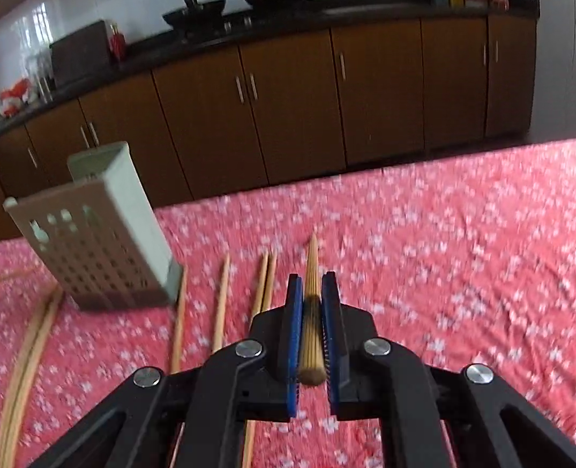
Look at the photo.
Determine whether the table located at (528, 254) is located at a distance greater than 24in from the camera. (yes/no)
no
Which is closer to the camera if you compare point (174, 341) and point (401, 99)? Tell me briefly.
Point (174, 341), by the look of it.
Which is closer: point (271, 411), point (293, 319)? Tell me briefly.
The nearer one is point (271, 411).
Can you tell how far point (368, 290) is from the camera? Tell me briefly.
It's roughly 10.9in from the lens.
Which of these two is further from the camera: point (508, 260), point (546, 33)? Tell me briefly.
Point (546, 33) lies farther out.
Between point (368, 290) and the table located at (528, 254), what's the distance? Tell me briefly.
It's about 6.5in.
